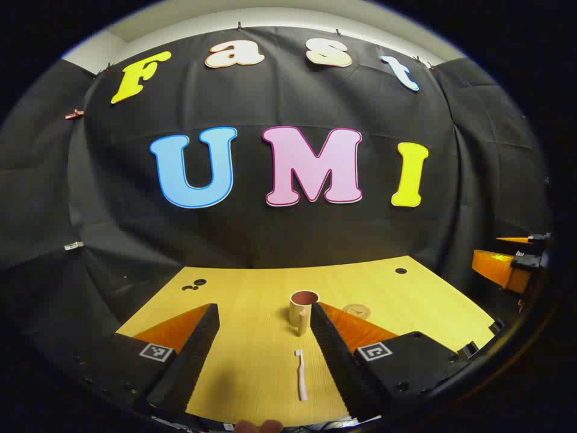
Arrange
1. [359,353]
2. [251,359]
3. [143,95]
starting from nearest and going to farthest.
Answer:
[359,353] < [251,359] < [143,95]

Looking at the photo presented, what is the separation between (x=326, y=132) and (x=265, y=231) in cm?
46.3

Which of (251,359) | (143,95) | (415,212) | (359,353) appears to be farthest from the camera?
(415,212)

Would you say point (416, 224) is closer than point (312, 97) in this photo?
No

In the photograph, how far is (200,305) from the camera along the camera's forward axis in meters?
0.516

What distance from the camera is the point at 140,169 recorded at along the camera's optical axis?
542 millimetres

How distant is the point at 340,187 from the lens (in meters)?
0.673

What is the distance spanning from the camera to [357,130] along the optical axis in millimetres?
610

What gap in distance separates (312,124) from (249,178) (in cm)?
30.6

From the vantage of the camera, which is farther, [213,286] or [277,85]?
[213,286]

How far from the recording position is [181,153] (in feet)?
1.805

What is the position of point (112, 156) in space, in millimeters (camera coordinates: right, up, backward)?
(-700, 293, -498)

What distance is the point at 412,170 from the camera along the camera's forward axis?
0.648 meters

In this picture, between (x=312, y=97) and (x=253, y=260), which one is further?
(x=253, y=260)

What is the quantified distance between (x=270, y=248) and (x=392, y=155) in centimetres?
63.8

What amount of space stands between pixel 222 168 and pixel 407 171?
2.311ft

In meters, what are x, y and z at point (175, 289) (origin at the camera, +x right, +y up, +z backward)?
(-0.421, -0.316, -0.587)

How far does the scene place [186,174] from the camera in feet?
1.903

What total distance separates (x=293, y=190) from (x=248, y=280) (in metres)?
0.422

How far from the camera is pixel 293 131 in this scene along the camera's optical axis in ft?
1.926

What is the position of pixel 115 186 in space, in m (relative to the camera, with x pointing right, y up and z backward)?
(-0.696, 0.147, -0.537)

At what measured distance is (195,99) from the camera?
1.640 feet

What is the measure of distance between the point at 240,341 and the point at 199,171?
0.602 m
